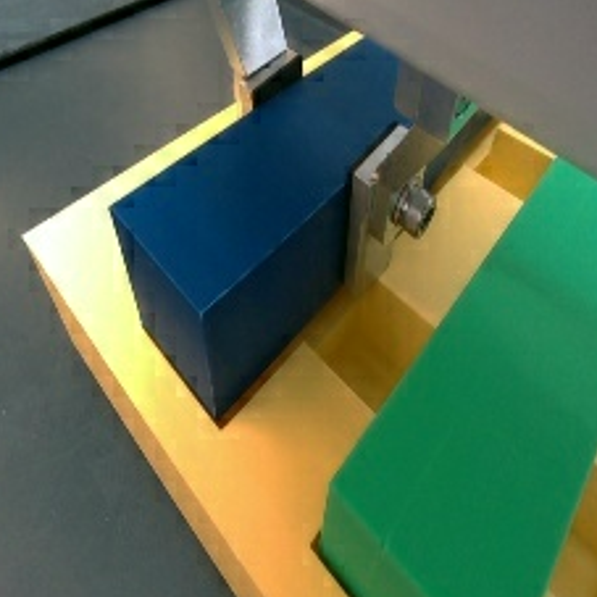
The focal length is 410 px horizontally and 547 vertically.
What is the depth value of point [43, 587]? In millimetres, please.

137 mm or so.

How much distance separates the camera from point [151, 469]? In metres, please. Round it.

That's 0.16 m.

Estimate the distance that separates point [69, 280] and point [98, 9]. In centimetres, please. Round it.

Looks like 30 cm.

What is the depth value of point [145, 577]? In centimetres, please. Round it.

Around 14 cm.

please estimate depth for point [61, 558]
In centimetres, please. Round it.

Close to 14 cm.

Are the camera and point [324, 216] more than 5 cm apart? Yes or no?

Yes

